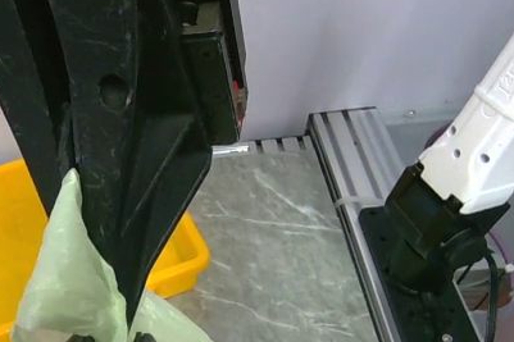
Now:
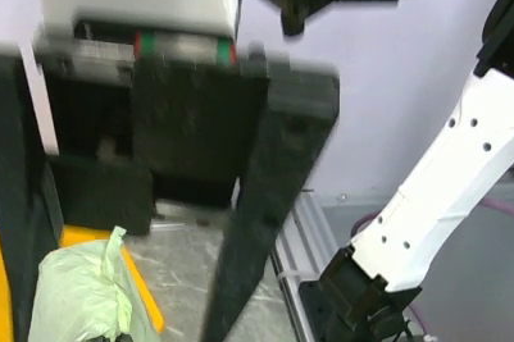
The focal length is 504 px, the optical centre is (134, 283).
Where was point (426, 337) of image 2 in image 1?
[507, 267]
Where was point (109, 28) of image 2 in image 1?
moved
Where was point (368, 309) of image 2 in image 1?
[441, 234]
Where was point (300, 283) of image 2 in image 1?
[360, 210]
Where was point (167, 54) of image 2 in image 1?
moved
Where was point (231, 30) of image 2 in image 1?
moved
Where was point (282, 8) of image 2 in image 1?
moved
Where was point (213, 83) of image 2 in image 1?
moved
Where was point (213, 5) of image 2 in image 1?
out of view
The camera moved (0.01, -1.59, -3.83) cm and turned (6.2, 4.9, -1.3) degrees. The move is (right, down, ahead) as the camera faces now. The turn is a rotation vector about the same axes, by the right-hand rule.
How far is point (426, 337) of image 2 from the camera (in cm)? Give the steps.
Same point in image 1: (507, 267)
Lens distortion: too large to triangulate
Estimated depth ≈ 60.3 cm
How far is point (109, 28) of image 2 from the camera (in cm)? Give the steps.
Same point in image 1: it moved, so can't triangulate
Estimated depth ≈ 15.4 cm
